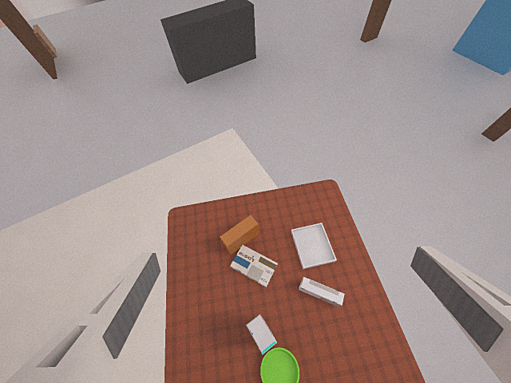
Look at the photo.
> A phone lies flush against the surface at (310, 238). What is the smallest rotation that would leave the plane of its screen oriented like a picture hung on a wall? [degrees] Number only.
90
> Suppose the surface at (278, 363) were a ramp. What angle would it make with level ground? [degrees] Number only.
0
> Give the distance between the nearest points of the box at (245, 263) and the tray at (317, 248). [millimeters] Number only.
40
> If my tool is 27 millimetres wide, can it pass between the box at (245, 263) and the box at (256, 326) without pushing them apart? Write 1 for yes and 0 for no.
1
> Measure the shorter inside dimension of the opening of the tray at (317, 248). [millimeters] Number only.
54
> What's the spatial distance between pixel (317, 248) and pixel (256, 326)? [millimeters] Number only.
182
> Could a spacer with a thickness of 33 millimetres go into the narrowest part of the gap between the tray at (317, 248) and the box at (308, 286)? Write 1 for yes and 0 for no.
0
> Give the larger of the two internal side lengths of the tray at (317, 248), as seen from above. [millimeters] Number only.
65
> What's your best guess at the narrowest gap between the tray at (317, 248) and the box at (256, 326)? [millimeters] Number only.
99
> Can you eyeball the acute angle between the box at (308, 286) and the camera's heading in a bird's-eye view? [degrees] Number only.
62
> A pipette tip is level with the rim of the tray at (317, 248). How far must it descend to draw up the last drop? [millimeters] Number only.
8
